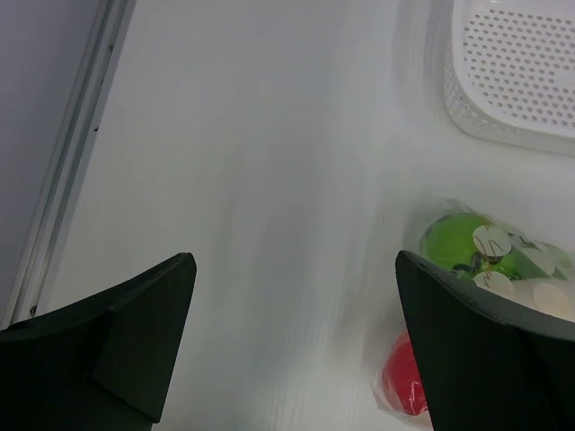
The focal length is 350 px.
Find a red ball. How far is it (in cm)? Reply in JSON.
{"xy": [402, 385], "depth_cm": 28.2}
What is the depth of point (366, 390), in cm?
36.4
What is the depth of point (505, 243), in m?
0.28
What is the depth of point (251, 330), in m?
0.38
